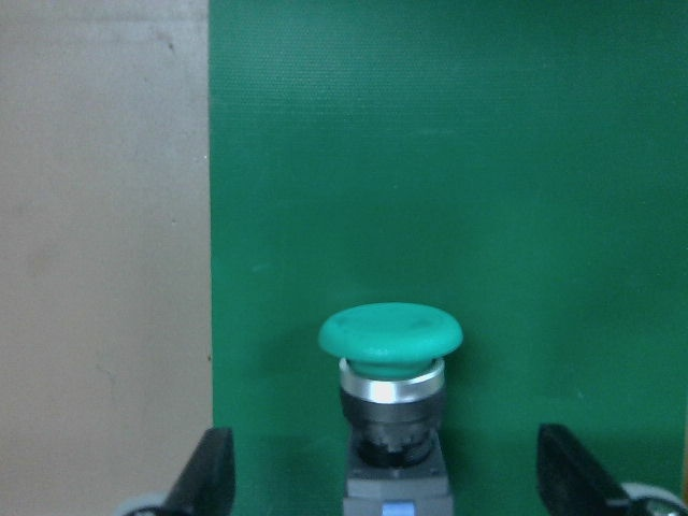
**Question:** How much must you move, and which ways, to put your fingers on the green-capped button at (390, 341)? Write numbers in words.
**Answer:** zero centimetres to the right, four centimetres up, one centimetre back

